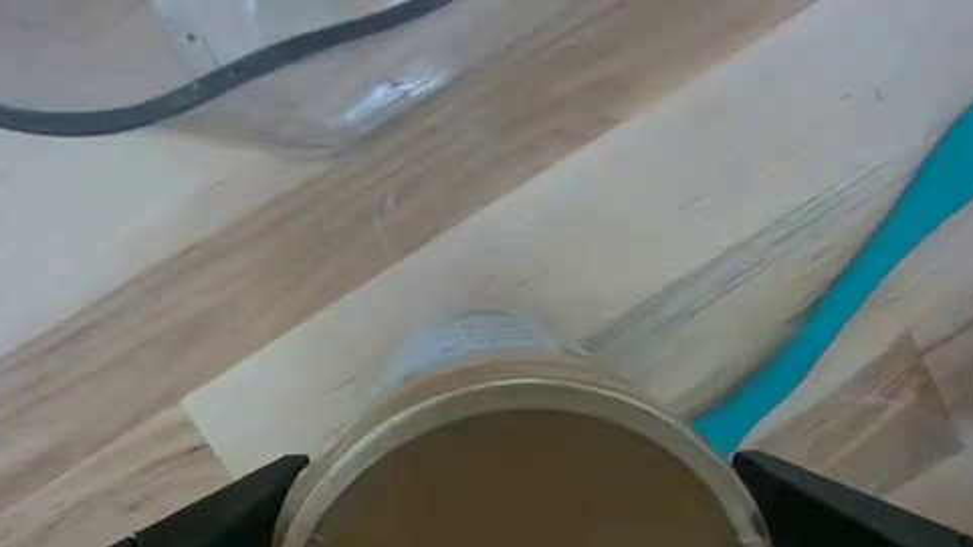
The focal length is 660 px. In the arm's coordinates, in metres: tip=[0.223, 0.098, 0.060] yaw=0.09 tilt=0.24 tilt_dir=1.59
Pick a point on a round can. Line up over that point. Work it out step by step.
Round can: pixel (525, 545)
Going straight down, the gripper lands at: (533, 483)
Offset right in the picture ~ -0.004 m
Offset up in the picture ~ 0.001 m
Picture right, in the arm's axes = (cos(yaw), sin(yaw)) = (cos(0.09), sin(0.09)) = (0.996, 0.090)
Picture up, in the arm's axes = (-sin(yaw), cos(yaw)) = (-0.090, 0.996)
Move = offset right * picture right + offset up * picture up = -0.004 * (0.996, 0.090) + 0.001 * (-0.090, 0.996) = (-0.004, 0.001) m
New position = tip + move = (0.223, 0.098) + (-0.004, 0.001) = (0.219, 0.099) m
Distance to move = sqrt((-0.004)**2 + 0.001**2) = 0.004 m
Lined up already (within 0.02 m)? 0.004 < 0.02, so yes
